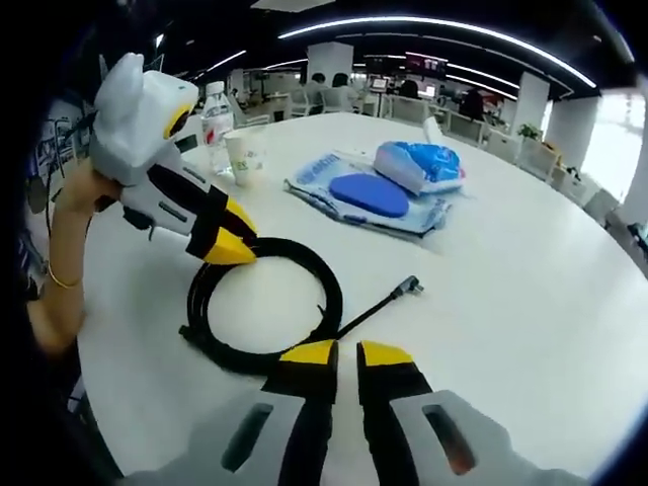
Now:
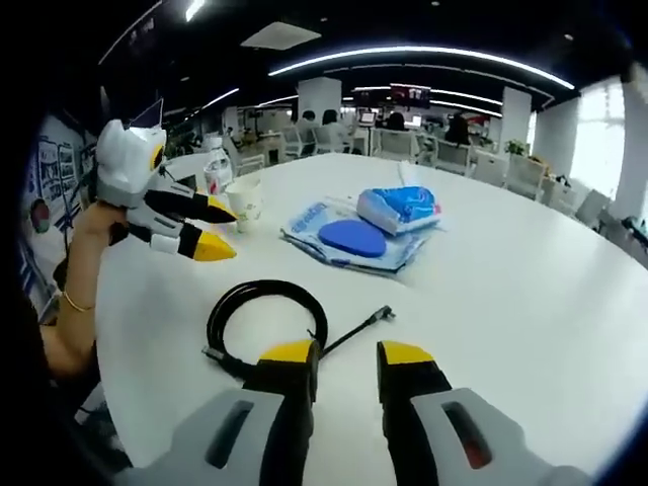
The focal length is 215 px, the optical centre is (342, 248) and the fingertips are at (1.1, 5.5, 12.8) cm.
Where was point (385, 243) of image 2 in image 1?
[407, 203]
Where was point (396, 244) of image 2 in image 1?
[420, 205]
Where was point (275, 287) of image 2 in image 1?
[277, 247]
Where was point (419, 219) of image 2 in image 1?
[445, 180]
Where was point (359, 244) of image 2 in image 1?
[378, 201]
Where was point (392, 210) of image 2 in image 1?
[417, 166]
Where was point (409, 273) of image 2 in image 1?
[434, 238]
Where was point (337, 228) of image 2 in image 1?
[351, 182]
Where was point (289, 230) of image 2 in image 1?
[294, 181]
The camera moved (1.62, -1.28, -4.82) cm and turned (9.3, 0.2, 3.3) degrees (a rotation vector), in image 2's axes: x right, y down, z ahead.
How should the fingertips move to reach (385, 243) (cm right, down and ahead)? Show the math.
In image 1: (407, 203)
Lens distortion: too large to triangulate
Depth ≈ 32.1 cm
Right of the camera = (x − centre x) × depth / focal length = (385 − 342) × 32.1 / 215 = 6.4 cm
Down from the camera = (y − centre y) × depth / focal length = (243 − 248) × 32.1 / 215 = -0.7 cm
Offset = (right, down, depth) − fingertips = (6.4, -0.7, 32.1) − (1.1, 5.5, 12.8) = (5.3, -6.2, 19.3) cm
Between the fingers? no
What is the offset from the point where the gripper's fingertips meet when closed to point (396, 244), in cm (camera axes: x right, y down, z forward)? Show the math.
In image 1: (420, 205)
Lens distortion: too large to triangulate
Depth ≈ 32.8 cm
Right of the camera ≈ 8.4 cm
Down from the camera ≈ -0.7 cm
Offset = (right, down, depth) − fingertips = (8.4, -0.7, 32.8) − (1.1, 5.5, 12.8) = (7.3, -6.2, 20.0) cm
Between the fingers? no
